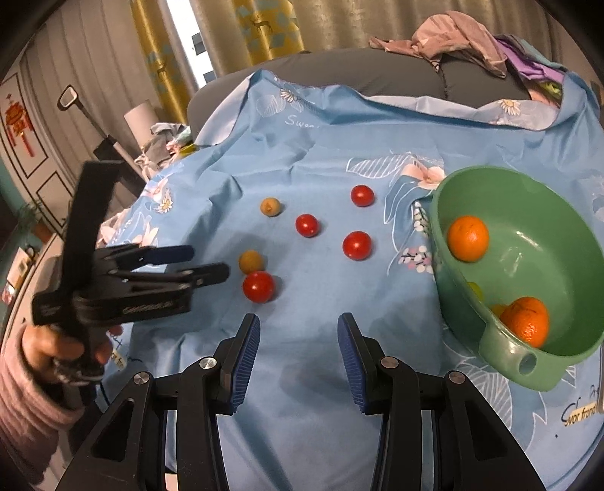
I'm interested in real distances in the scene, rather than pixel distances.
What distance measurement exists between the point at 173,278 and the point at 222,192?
0.221 m

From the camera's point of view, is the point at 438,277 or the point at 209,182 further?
the point at 209,182

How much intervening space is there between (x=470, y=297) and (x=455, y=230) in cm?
11.1

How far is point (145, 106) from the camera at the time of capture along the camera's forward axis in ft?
2.547

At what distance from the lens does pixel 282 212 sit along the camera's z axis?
0.309 meters

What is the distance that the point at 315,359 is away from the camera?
0.161 metres

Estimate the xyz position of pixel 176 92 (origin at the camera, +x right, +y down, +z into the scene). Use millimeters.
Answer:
(-638, -855, 836)

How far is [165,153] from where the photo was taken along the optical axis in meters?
0.640

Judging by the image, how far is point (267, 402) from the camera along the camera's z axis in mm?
152

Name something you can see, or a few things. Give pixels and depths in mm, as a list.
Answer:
- grey sofa (339, 71): 433 mm
- yellow fruit (250, 261): 241 mm
- green bowl (433, 226): 142 mm

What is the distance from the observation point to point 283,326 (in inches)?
7.94

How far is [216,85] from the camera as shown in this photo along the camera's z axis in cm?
54.3

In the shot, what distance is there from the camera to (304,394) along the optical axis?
15.2 centimetres

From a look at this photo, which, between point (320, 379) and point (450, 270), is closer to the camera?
point (450, 270)

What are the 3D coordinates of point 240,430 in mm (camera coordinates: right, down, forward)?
(-44, 126, 134)

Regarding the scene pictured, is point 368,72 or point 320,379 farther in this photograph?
point 368,72

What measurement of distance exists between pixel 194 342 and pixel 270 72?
1.980 ft

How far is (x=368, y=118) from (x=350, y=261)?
0.430m
